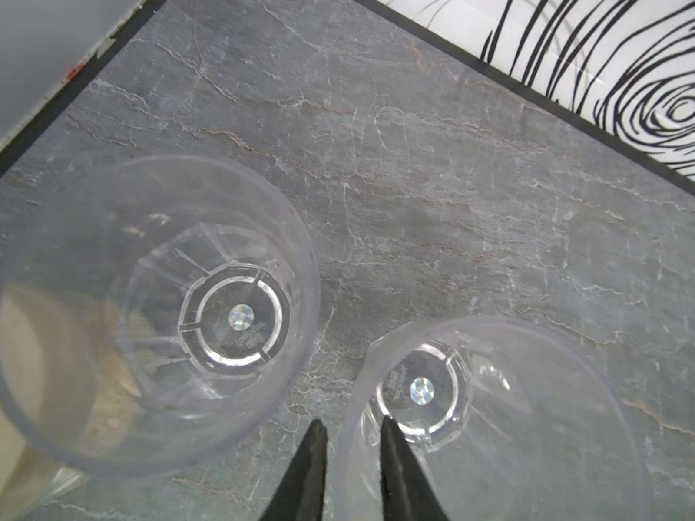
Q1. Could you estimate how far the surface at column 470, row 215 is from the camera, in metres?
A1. 0.202 metres.

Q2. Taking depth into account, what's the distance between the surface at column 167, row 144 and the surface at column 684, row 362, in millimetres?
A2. 371 millimetres.

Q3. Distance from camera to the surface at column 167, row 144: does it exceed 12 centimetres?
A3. Yes.

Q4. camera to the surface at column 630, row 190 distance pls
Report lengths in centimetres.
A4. 22.4 centimetres.

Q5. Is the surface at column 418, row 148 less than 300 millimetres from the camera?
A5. Yes.

